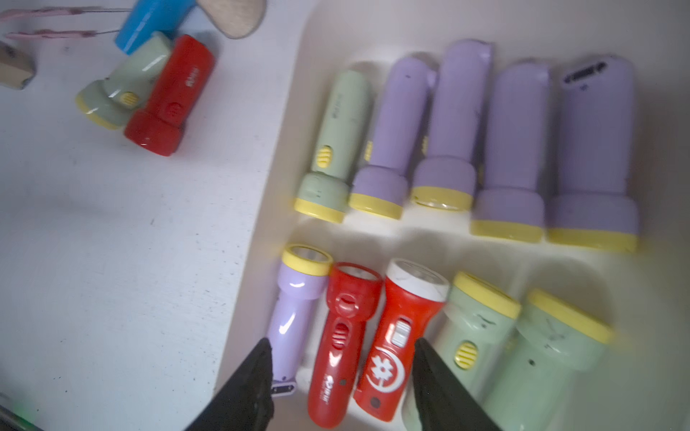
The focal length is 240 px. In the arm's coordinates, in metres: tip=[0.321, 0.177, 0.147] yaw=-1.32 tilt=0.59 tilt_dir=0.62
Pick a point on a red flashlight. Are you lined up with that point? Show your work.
Red flashlight: at (154, 126)
Going straight down, the gripper lands at: (372, 294)
Gap right in the image ≈ -0.227 m
Gap up in the image ≈ 0.145 m
Image right, in the arm's axes = (cos(yaw), sin(yaw)) = (cos(-1.32), sin(-1.32)) = (0.248, -0.969)
Image up, in the arm's axes = (-sin(yaw), cos(yaw)) = (0.969, 0.248)
Move = gap right * image right + gap up * image up = -0.227 * (0.248, -0.969) + 0.145 * (0.969, 0.248) = (0.084, 0.256) m
Target = tip + move = (0.321, 0.177) + (0.084, 0.256) = (0.405, 0.433) m
Distance to move = sqrt(0.084^2 + 0.256^2) = 0.269 m
Lined up (within 0.02 m)? 0.269 >= 0.02, so no
